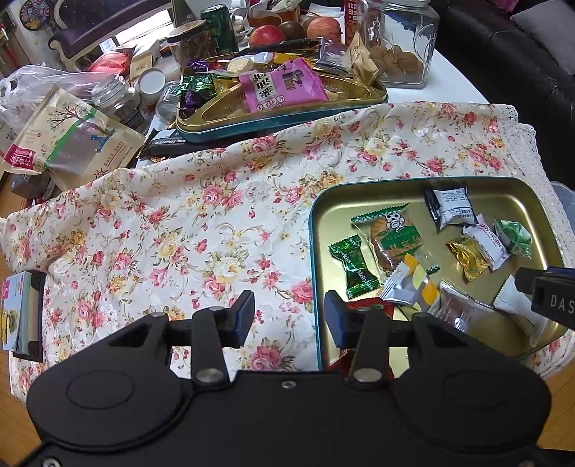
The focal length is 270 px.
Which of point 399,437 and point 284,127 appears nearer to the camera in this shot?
point 399,437

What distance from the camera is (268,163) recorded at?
1.055 ft

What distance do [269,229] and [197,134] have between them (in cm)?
15.1

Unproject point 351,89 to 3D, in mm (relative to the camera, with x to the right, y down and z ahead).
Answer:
(85, -200, 327)

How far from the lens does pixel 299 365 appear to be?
22.1 cm

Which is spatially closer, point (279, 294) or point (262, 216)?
point (279, 294)

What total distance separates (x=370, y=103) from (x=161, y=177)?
0.29 metres

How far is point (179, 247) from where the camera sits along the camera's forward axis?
293mm

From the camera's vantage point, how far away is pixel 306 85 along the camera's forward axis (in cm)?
31.5

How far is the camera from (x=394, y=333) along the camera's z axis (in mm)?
90

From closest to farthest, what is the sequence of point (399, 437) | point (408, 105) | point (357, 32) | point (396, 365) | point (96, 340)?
point (399, 437), point (396, 365), point (96, 340), point (408, 105), point (357, 32)

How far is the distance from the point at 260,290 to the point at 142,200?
203 mm

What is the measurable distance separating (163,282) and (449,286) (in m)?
0.30

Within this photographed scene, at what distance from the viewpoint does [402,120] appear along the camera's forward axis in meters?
0.32

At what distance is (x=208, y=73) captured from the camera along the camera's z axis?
1.034 feet

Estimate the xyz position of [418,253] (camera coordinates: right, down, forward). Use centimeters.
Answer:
(12.3, 1.9, 23.7)

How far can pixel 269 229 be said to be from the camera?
0.29 metres

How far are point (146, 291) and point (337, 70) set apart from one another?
38.3cm

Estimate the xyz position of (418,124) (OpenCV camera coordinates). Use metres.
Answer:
(0.180, -0.153, 0.324)

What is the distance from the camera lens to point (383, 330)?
8.2 cm

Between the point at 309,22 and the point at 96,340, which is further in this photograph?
the point at 309,22

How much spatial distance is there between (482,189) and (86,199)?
0.52m

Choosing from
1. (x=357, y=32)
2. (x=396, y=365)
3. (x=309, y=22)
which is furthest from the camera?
(x=309, y=22)
